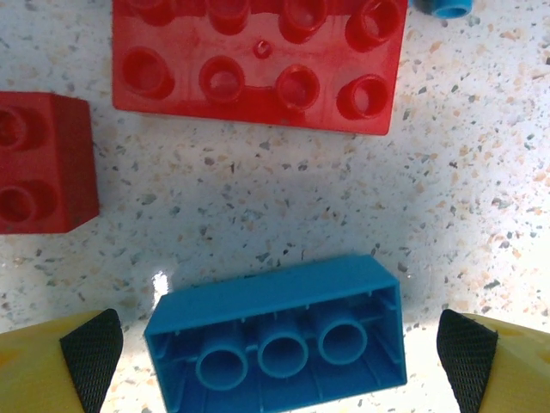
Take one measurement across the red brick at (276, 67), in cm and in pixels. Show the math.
Physical size ≈ 6.3 cm
Opposite edges: (113, 67), (398, 67)
Apparent size = 398 - 113 = 285 px
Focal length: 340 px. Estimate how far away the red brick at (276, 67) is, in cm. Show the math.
Depth = focal length × physical size / apparent size = 340 × 6.3 / 285 = 7.5 cm
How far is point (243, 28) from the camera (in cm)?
7.1
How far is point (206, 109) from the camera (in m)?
0.074
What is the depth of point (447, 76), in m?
0.097
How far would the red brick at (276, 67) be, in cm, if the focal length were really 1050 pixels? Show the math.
Depth = focal length × physical size / apparent size = 1050 × 6.3 / 285 = 23.2 cm
